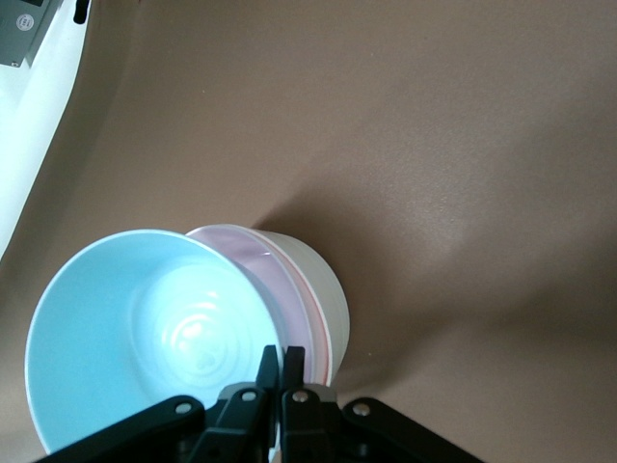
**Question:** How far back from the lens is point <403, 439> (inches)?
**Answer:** 3.8 in

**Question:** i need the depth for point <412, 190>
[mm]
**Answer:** 190 mm

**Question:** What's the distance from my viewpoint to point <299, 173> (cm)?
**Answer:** 22.3 cm

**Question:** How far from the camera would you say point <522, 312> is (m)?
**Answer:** 0.171 m

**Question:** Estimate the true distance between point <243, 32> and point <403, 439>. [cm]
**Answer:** 23.3 cm

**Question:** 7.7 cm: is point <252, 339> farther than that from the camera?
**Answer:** Yes

